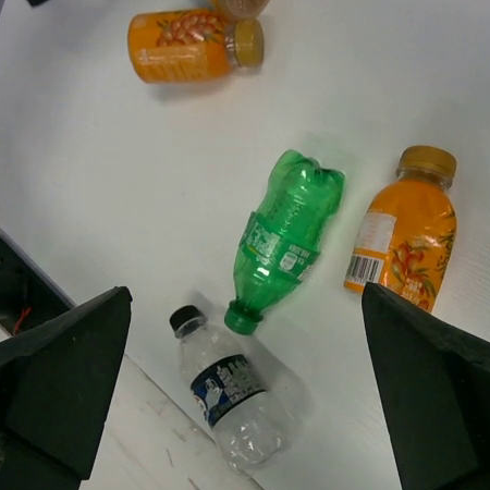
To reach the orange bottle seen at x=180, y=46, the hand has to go left.
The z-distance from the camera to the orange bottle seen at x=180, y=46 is 375 mm.
